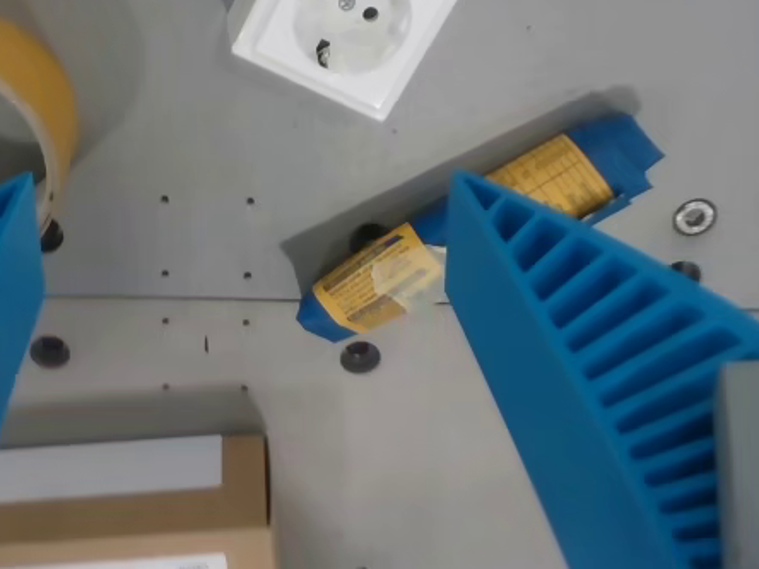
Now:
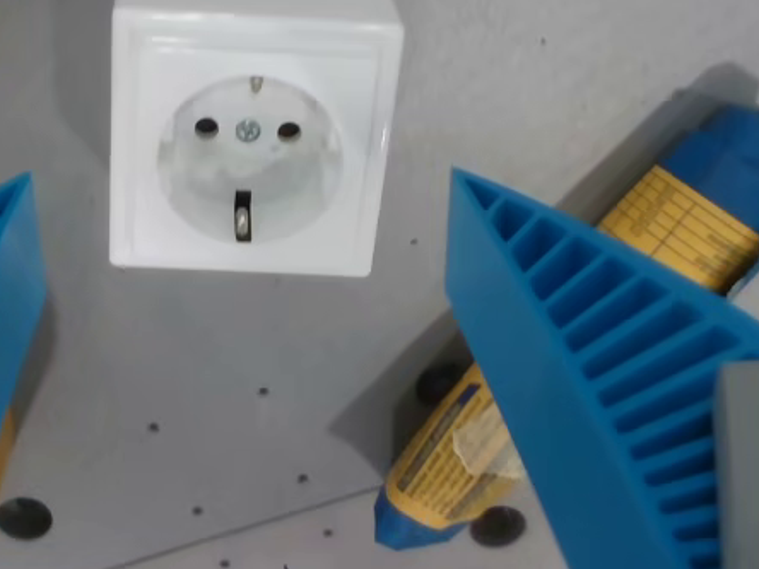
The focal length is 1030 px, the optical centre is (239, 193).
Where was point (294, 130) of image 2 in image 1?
[374, 14]
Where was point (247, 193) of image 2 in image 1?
[327, 43]
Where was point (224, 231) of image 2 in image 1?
[313, 57]
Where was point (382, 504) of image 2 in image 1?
[307, 298]
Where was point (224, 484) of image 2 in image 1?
[194, 260]
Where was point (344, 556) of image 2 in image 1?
[250, 344]
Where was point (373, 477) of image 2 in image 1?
[296, 291]
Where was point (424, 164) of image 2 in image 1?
[424, 80]
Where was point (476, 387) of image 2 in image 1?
[400, 237]
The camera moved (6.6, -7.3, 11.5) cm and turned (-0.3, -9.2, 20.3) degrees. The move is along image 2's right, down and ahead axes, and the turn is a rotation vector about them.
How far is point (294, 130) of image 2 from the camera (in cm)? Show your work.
In image 1: (374, 14)
Lens distortion: small
With the camera's turn undone = (374, 14) rotated by (0.3, 9.2, -20.3) degrees = (469, -63)
Parallax in y = -63 - 130 = -193 px
Pixels from centre = -63 - 193 = -256 px
Depth = (focal length × move down - pixels from centre × move ahead) / parallax = (1030 × (-7.3) - (-256) × 11.5) / (-193) = (-7519 - (-2944)) / (-193) = -4575 / (-193) = 23.7 cm
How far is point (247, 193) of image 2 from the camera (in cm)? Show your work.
In image 1: (327, 43)
Lens distortion: small
With the camera's turn undone = (327, 43) rotated by (0.3, 9.2, -20.3) degrees = (433, -17)
Parallax in y = -17 - 193 = -210 px
Pixels from centre = -17 - 193 = -210 px
Depth = (focal length × move down - pixels from centre × move ahead) / parallax = (1030 × (-7.3) - (-210) × 11.5) / (-210) = (-7519 - (-2415)) / (-210) = -5104 / (-210) = 24.3 cm
